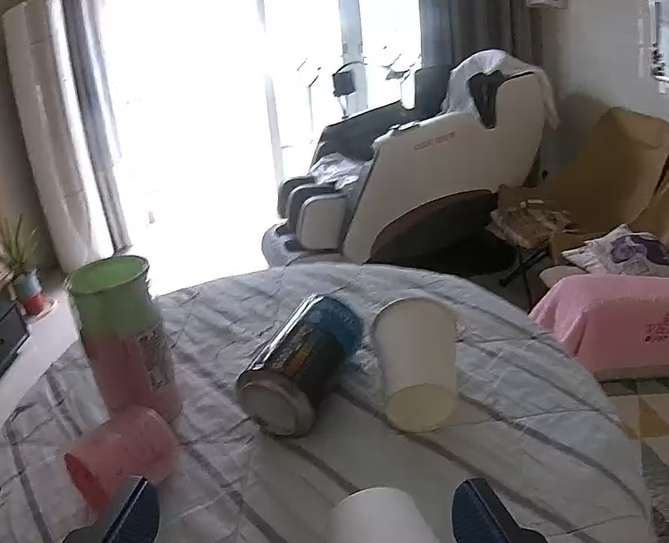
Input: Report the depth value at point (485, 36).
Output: 231 centimetres
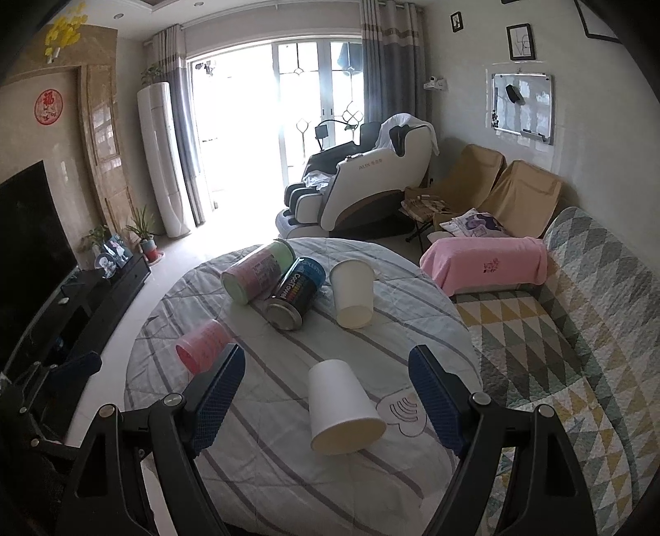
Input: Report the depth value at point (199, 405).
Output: 7 centimetres
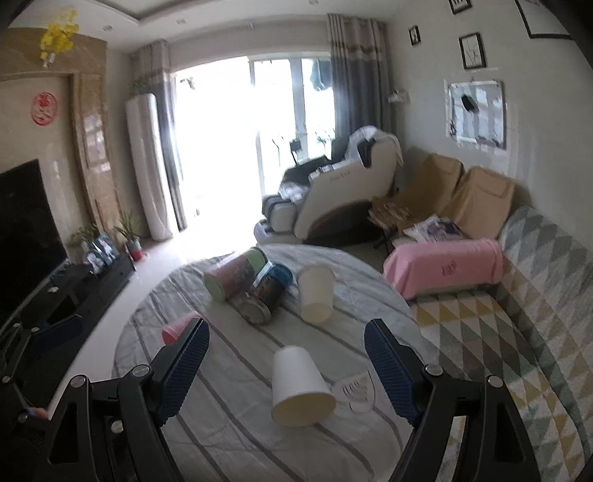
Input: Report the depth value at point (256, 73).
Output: 238 centimetres
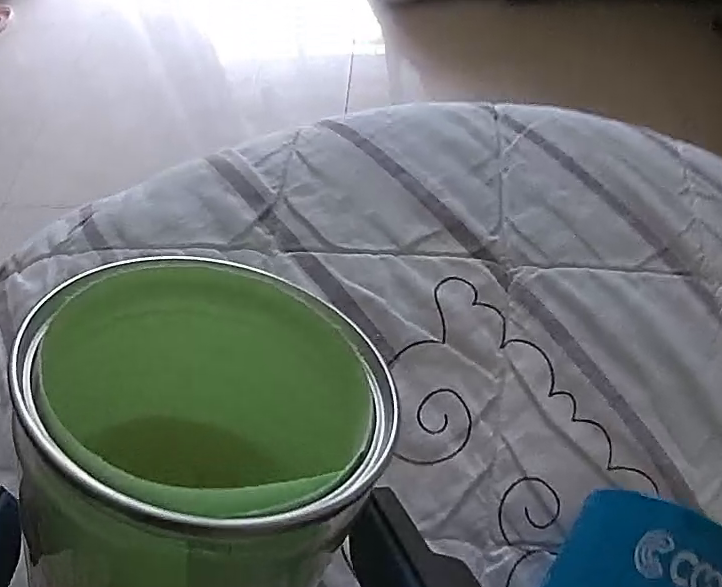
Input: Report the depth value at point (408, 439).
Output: 21 centimetres
